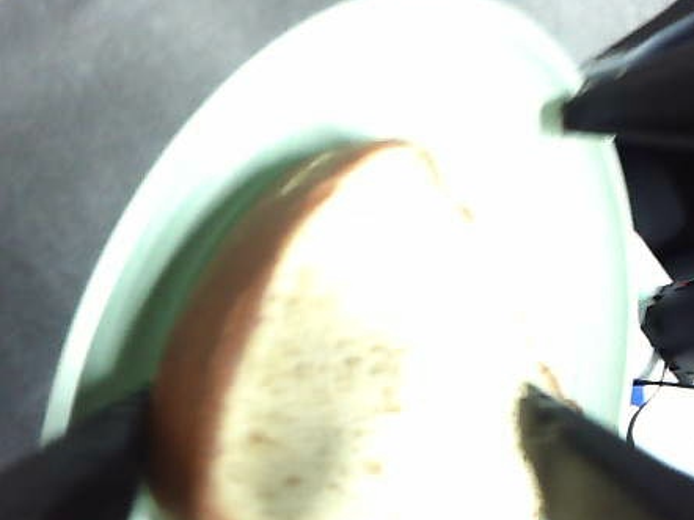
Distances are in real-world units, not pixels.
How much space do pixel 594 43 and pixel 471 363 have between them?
508 millimetres

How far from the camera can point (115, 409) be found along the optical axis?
0.385ft

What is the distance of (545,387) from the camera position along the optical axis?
14.4cm

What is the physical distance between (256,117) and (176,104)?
0.230 metres

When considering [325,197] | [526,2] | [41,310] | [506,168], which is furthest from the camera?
[526,2]

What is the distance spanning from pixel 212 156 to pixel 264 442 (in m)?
0.053

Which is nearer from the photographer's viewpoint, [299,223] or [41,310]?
[299,223]

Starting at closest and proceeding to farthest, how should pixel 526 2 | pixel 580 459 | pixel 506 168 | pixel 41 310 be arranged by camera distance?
pixel 580 459 < pixel 506 168 < pixel 41 310 < pixel 526 2

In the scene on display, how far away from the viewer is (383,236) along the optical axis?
5.11 inches

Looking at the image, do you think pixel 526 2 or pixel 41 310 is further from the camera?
pixel 526 2

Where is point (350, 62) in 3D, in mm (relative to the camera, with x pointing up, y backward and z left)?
(44, -157, -1)

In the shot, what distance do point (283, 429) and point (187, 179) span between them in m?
0.047

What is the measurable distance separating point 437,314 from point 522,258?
0.094 meters

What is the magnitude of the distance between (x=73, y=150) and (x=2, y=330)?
0.087 m

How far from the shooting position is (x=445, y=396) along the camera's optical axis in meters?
0.140

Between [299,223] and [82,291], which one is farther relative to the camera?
[82,291]

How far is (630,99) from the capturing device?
155 millimetres

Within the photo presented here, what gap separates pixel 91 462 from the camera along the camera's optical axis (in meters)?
0.102

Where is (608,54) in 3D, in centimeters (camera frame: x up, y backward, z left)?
(5.0, -17.4, -6.3)

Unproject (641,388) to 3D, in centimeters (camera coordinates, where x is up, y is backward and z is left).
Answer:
(-8.8, -49.0, -20.0)

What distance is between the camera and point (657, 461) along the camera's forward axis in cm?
10.0

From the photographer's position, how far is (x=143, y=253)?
122mm

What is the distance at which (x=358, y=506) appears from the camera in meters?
0.125
